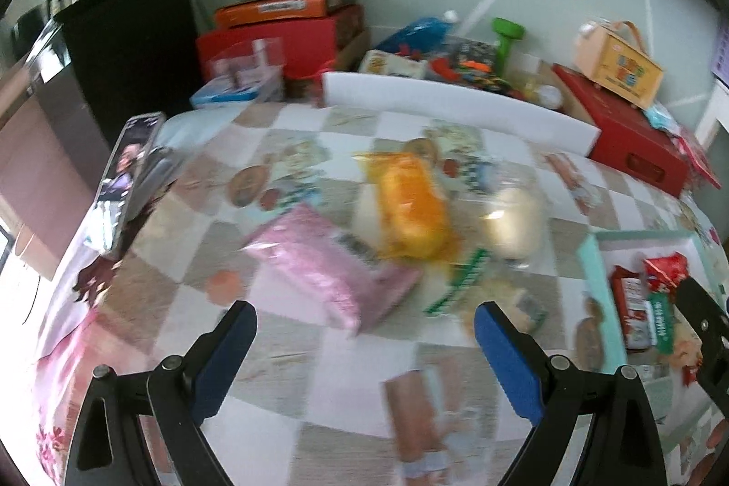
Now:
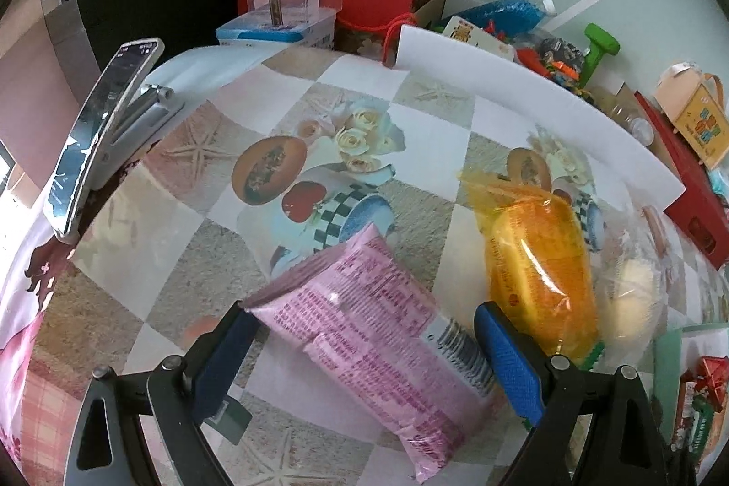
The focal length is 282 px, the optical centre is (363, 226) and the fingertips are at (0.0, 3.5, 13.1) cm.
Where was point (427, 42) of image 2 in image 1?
[345, 81]
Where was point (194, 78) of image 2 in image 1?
[185, 137]
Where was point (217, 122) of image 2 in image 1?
[211, 164]
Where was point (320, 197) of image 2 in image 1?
[280, 195]
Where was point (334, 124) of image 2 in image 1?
[284, 153]
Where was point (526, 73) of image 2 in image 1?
[424, 83]
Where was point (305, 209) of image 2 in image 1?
[272, 204]
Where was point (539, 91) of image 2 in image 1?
[438, 94]
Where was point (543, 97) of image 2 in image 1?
[443, 97]
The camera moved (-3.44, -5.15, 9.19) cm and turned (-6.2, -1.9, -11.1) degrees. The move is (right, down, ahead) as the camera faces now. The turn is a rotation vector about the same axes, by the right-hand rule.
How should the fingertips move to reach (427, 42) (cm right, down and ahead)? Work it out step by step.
Same point in image 1: (345, 81)
Lens distortion: too large to triangulate
Estimated depth ≈ 22.3 cm
Right of the camera ≈ 6.2 cm
Down from the camera ≈ -17.7 cm
From the fingertips = (right, down, depth) − fingertips = (6.2, -17.7, 22.3) − (0.0, 3.5, 13.1) = (6.2, -21.2, 9.2) cm
Would the fingertips close on that exact spot? no
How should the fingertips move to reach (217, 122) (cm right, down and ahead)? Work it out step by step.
Same point in image 1: (211, 164)
Lens distortion: too large to triangulate
Estimated depth ≈ 15.9 cm
Right of the camera ≈ -9.6 cm
Down from the camera ≈ -6.8 cm
From the fingertips = (right, down, depth) − fingertips = (-9.6, -6.8, 15.9) − (0.0, 3.5, 13.1) = (-9.6, -10.3, 2.8) cm
Would the fingertips close on that exact spot? no
